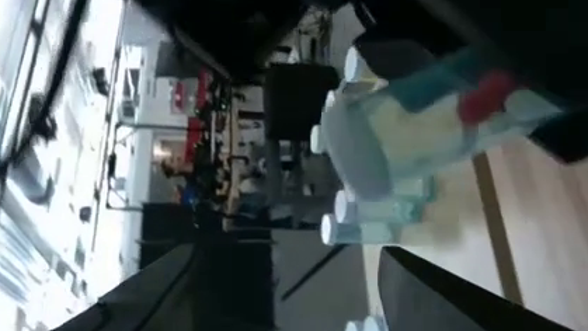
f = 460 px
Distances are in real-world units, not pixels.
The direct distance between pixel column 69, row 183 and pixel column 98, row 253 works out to 2.6 ft.
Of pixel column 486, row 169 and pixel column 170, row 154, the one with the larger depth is pixel column 170, row 154.
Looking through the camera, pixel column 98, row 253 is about 14.5 ft away.
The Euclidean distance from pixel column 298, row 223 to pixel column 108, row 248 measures 6.5 ft.
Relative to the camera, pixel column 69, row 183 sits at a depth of 14.8 ft.
